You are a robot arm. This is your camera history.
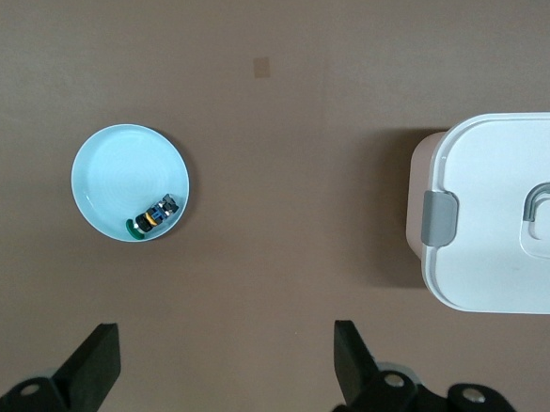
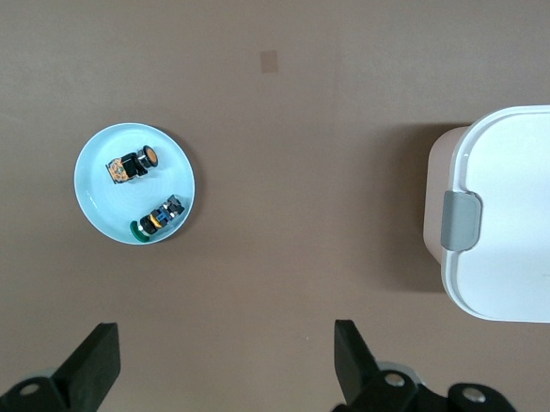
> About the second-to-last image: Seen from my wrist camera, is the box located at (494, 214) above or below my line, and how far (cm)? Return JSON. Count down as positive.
{"down_cm": -1.2}
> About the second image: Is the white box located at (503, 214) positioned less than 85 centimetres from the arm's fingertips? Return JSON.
{"estimate": true}
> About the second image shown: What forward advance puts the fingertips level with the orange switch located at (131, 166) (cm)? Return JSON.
{"estimate_cm": 36.7}
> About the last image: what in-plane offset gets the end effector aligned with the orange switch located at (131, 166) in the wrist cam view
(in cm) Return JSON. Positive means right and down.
{"right_cm": -16.3, "down_cm": -6.5}
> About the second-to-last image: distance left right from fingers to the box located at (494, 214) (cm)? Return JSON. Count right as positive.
{"right_cm": 28.8}
